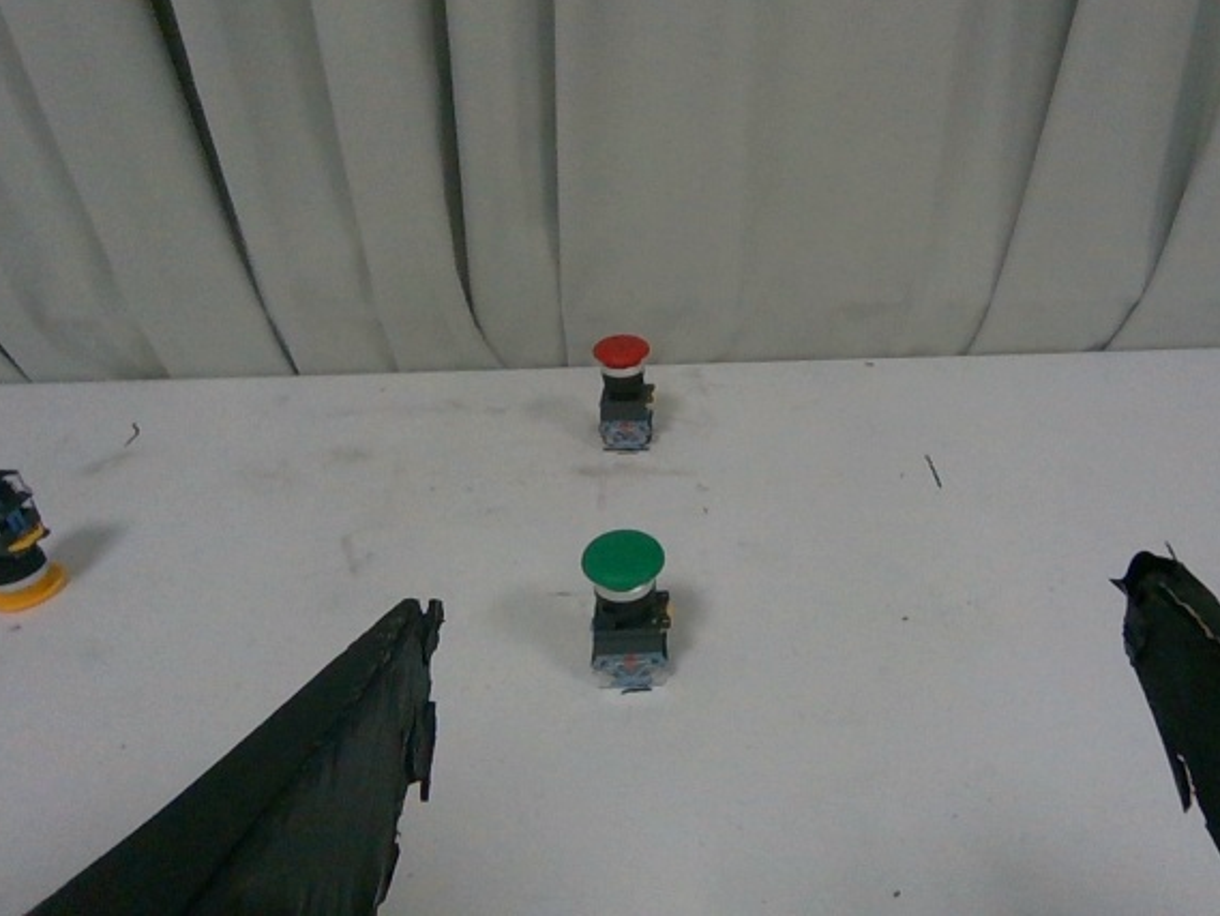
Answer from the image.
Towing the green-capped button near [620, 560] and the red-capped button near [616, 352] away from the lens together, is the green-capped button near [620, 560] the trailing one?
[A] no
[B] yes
B
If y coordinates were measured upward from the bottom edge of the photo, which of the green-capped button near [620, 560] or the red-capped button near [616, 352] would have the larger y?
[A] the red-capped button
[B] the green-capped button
A
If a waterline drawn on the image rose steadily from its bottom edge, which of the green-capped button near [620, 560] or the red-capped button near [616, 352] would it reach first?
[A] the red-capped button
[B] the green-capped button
B
